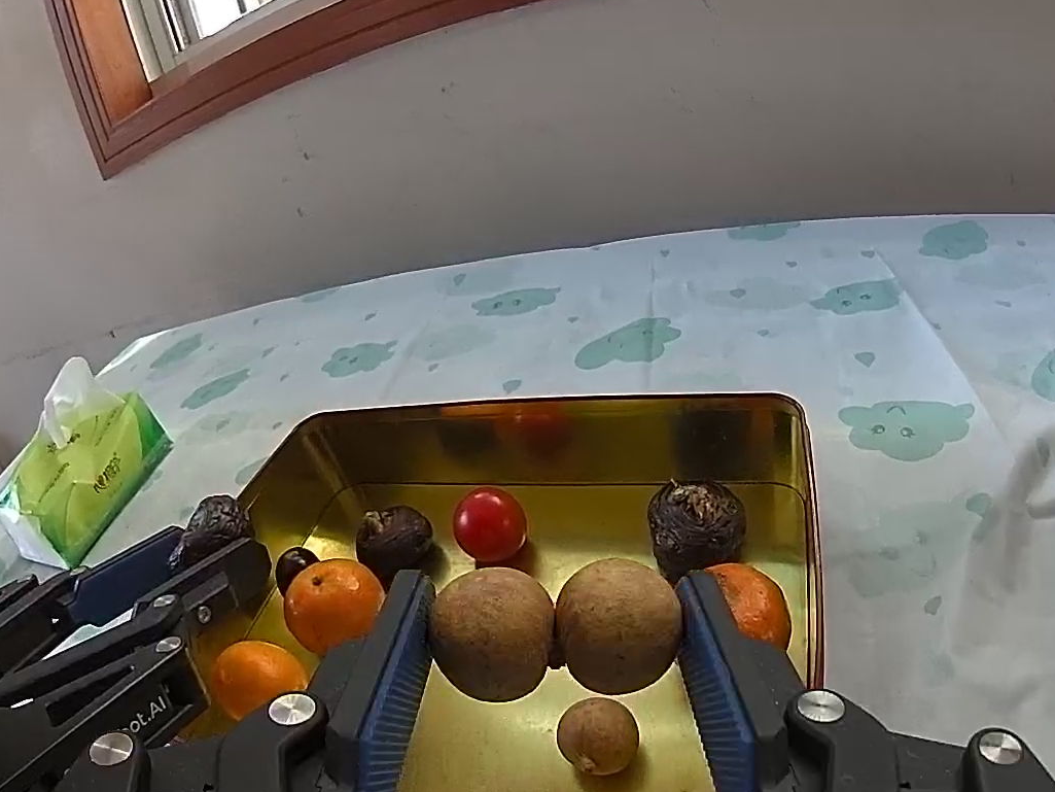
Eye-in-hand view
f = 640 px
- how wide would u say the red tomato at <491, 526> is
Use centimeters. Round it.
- 3 centimeters
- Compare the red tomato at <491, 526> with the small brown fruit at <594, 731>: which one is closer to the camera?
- The small brown fruit
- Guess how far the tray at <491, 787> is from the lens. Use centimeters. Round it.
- 18 centimeters
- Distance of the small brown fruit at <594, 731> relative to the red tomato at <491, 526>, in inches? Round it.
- 4 inches
